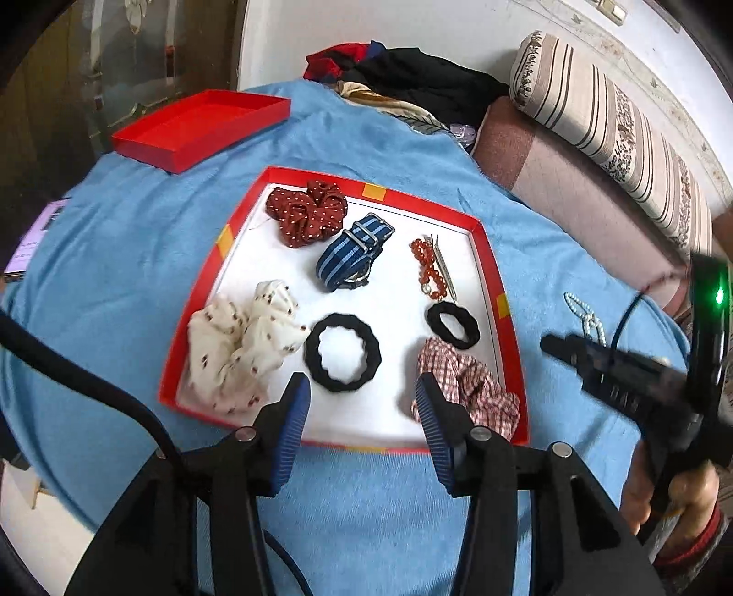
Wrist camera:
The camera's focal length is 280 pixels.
Locate the red box lid with one point.
Answer: [202, 129]
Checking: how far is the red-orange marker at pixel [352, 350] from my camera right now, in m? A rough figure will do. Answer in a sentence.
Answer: I'd need a view that shows the red-orange marker, and this one doesn't.
Where in the image do you see the blue striped watch strap, and how far from the camera (in m)?
Answer: [353, 257], 0.18 meters
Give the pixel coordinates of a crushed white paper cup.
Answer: This photo doesn't show any crushed white paper cup.
